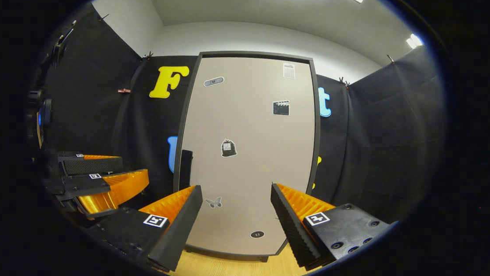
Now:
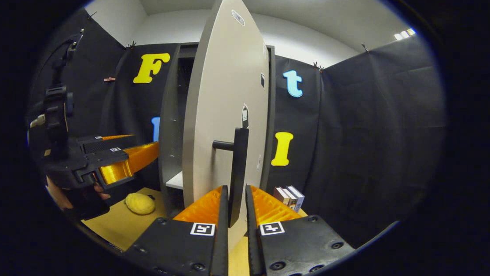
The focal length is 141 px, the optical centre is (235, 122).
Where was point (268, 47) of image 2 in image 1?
[306, 60]
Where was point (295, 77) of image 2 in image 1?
[323, 95]
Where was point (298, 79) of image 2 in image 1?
[326, 97]
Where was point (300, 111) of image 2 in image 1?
[328, 132]
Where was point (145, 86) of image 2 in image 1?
[162, 101]
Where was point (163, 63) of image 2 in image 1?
[182, 77]
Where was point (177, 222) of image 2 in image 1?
on the gripper
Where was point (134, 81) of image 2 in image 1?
[150, 95]
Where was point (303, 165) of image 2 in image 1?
[329, 188]
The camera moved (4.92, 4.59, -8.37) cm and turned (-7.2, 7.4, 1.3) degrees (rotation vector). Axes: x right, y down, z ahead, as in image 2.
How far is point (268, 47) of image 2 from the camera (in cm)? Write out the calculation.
Same point in image 1: (306, 60)
Lens distortion: too large to triangulate
Estimated depth ≈ 45.3 cm
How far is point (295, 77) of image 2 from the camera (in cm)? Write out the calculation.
Same point in image 1: (323, 95)
Lens distortion: too large to triangulate
Estimated depth ≈ 106.7 cm
